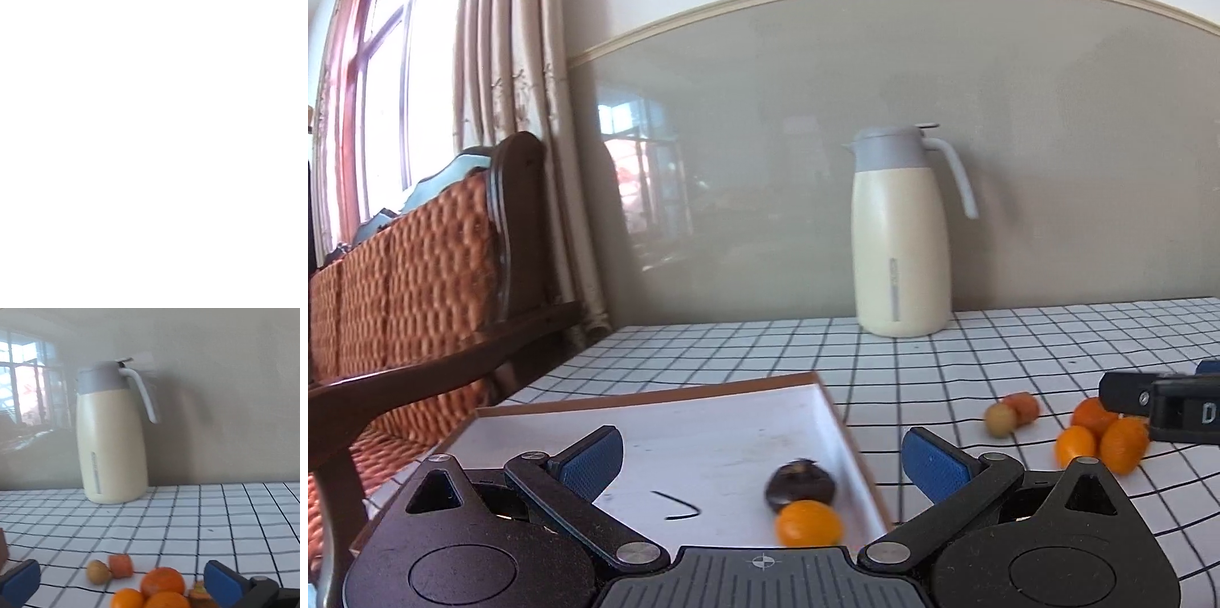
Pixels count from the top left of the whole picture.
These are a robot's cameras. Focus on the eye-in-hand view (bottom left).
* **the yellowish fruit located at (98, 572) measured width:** 3.0 centimetres.
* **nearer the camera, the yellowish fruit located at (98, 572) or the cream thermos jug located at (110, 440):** The yellowish fruit.
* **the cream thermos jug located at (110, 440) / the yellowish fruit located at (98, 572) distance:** 28.0 centimetres.
